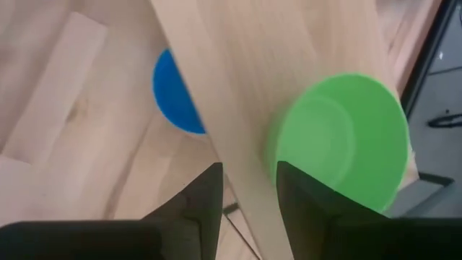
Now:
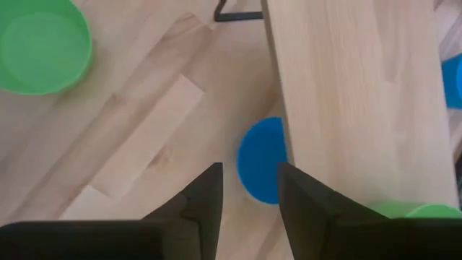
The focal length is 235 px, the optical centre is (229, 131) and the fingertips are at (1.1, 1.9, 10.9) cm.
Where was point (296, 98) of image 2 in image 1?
out of view
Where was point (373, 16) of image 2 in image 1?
out of view
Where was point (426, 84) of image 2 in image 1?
out of view
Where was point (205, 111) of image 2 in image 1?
[114, 47]
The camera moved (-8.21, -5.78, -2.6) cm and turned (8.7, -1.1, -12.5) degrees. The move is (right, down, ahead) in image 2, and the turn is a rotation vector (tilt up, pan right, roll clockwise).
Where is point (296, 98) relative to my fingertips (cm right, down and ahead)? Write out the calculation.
In image 1: out of view, so can't triangulate
Depth by eye ≈ 20.9 cm
Right of the camera = (x - centre x) × depth / focal length = (296 - 229) × 20.9 / 235 = 6.0 cm
Down from the camera = (y - centre y) × depth / focal length = (98 - 131) × 20.9 / 235 = -2.9 cm
Offset = (right, down, depth) - fingertips = (6.0, -2.9, 20.9) - (1.1, 1.9, 10.9) = (4.9, -4.8, 10.0) cm
Between the fingers? no
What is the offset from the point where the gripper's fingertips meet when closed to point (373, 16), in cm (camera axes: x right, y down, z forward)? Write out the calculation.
In image 1: out of view, so can't triangulate
Depth by eye ≈ 23.2 cm
Right of the camera ≈ 14.5 cm
Down from the camera ≈ -11.5 cm
Offset = (right, down, depth) - fingertips = (14.5, -11.5, 23.2) - (1.1, 1.9, 10.9) = (13.4, -13.4, 12.3) cm
Between the fingers? no
